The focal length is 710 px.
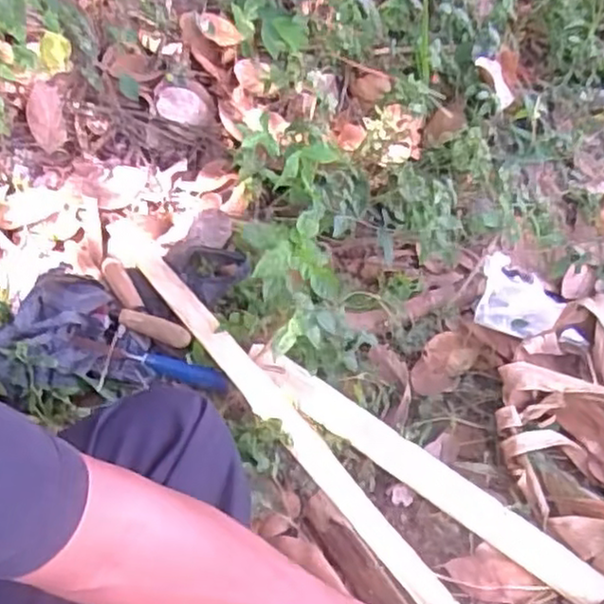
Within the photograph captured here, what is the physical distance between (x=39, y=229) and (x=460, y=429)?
0.597 meters

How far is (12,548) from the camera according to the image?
31.8 cm

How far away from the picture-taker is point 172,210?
103.2 cm

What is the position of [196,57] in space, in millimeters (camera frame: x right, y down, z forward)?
(-169, -392, 1176)

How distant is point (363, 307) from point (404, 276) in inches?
3.57

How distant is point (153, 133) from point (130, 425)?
67.0 cm

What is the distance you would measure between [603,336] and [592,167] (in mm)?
535

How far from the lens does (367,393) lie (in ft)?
2.765

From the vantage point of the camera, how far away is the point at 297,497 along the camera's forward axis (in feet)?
2.384

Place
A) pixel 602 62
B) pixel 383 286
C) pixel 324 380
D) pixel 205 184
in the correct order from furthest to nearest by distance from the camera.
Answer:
pixel 602 62, pixel 205 184, pixel 383 286, pixel 324 380

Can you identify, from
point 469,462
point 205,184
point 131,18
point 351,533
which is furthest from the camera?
point 131,18

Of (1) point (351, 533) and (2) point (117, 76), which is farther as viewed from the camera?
(2) point (117, 76)

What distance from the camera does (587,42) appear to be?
1.432 m

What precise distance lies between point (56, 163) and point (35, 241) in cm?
15.9

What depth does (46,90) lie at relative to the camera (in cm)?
105.7

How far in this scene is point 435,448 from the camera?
0.803 metres

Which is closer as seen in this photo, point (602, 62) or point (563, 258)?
point (563, 258)

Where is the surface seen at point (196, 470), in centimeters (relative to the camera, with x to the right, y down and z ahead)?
(-8.2, 13.2, 54.5)

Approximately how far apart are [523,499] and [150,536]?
1.635ft

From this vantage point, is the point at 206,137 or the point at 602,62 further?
the point at 602,62

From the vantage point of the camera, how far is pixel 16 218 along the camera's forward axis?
0.954 metres

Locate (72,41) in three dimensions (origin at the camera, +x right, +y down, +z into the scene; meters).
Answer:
(-0.321, -0.364, 1.033)

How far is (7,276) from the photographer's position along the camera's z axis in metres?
0.884
